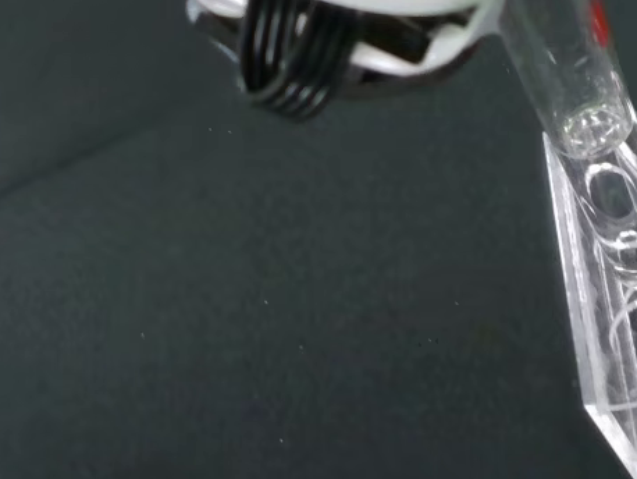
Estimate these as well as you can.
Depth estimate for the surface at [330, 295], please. 34.0 cm
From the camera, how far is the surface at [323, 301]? 34.0 cm
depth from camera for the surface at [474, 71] 36.0 cm
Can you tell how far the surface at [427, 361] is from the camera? 30.4 cm
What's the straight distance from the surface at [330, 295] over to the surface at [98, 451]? 12.0 cm
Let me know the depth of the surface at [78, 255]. 43.0 cm
